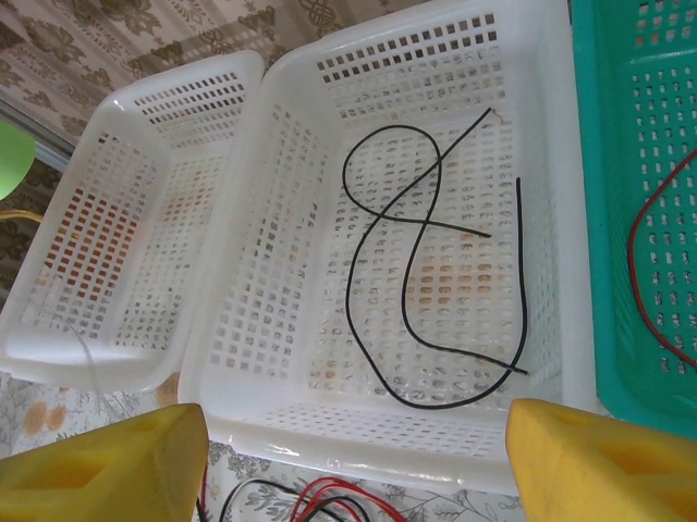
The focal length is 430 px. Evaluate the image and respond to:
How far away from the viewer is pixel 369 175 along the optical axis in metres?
0.436

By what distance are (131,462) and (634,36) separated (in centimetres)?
44.8

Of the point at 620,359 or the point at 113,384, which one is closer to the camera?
the point at 620,359

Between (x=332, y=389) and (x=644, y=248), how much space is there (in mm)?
265

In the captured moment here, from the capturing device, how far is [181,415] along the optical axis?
82mm

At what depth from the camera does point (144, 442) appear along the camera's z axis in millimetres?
72

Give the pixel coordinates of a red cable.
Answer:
(632,262)

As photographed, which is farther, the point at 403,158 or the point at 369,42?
the point at 403,158

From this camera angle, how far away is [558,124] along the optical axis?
0.859ft

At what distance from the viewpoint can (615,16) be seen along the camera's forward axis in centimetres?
33.2

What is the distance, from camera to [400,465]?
220mm

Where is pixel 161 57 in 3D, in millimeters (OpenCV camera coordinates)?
(-246, -264, 545)

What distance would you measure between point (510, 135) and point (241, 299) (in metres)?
0.278

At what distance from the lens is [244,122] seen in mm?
393

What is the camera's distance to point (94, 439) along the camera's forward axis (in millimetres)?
74

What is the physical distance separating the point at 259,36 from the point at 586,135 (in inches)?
15.62

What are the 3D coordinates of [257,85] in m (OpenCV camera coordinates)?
(-0.092, -0.171, 0.412)

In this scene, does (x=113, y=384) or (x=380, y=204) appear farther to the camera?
(x=380, y=204)
